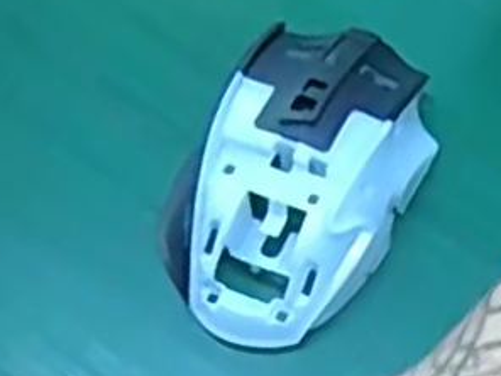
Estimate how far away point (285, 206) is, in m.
0.349
